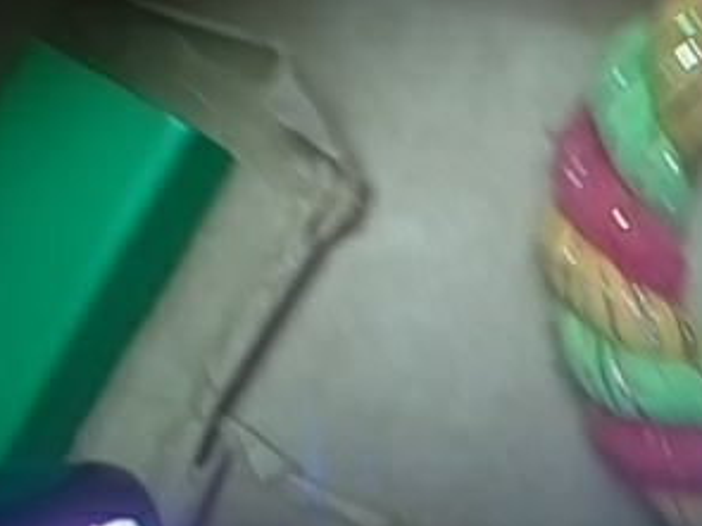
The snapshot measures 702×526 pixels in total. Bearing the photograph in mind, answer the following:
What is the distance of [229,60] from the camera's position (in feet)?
0.369

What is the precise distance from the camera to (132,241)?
0.338ft

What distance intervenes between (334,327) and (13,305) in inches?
1.62

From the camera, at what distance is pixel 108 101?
104mm

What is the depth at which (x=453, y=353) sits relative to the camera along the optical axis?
4.18 inches

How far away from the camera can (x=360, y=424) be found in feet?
0.352

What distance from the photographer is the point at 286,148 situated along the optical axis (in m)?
0.111

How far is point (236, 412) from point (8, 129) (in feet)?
0.159

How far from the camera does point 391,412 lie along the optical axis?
0.107 meters

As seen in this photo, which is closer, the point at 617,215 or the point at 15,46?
the point at 617,215

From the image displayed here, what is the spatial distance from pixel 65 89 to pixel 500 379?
0.069 m

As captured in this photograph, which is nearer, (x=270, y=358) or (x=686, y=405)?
(x=686, y=405)

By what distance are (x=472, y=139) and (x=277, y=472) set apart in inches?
2.08

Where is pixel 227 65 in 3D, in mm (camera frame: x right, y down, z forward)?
(-18, -28, 113)

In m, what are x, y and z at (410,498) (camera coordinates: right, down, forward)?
(0.008, 0.031, 0.105)

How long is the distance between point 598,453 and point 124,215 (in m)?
0.068

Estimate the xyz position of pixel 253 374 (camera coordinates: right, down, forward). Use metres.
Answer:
(-0.014, 0.015, 0.111)

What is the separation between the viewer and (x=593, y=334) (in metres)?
0.092

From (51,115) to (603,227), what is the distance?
7.2 centimetres

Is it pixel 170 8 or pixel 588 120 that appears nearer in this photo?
pixel 588 120

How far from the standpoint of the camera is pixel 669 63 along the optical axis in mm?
87
